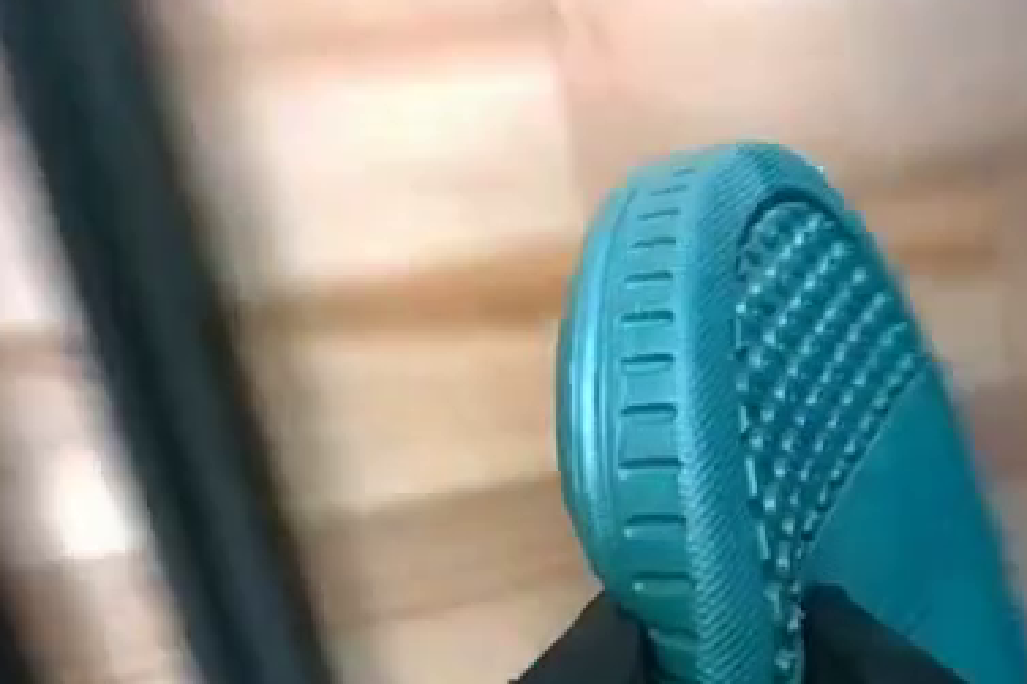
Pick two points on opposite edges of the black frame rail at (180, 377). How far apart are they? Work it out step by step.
True size ≈ 2.2 cm
Opposite edges: (113, 399), (235, 360)
Apparent size = √((235 - 113)² + (399 - 360)²) = 128 px
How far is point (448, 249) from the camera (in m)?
0.159
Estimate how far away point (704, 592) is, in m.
0.090
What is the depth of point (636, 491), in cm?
9.2
